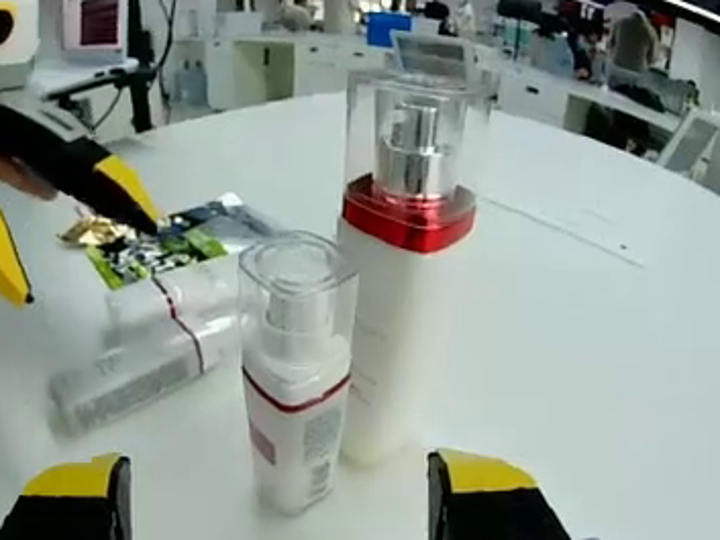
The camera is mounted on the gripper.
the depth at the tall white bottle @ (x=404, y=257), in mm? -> It's about 130 mm away.
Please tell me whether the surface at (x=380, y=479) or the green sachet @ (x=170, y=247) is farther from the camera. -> The more distant is the green sachet @ (x=170, y=247).
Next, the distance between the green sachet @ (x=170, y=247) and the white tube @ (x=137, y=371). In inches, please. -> 6.7 in
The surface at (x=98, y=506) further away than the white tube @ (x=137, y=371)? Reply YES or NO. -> NO
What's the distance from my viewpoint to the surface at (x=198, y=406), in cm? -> 21.1 cm, roughly.
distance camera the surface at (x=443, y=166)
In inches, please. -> The depth is 4.9 in.
